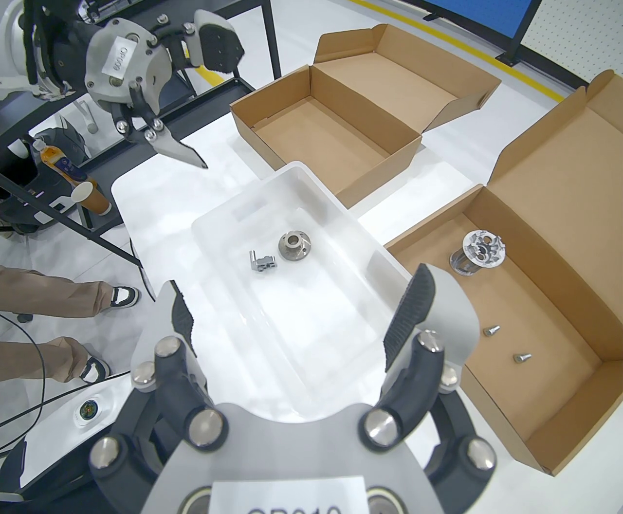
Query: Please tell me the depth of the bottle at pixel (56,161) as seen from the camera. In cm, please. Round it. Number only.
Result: 68
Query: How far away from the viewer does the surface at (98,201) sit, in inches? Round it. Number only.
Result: 29
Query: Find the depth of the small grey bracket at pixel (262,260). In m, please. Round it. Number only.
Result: 0.38
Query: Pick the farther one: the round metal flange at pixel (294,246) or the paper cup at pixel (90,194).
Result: paper cup
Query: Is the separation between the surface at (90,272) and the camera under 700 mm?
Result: Nope
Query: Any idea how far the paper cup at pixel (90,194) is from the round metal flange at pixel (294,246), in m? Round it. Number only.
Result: 0.76
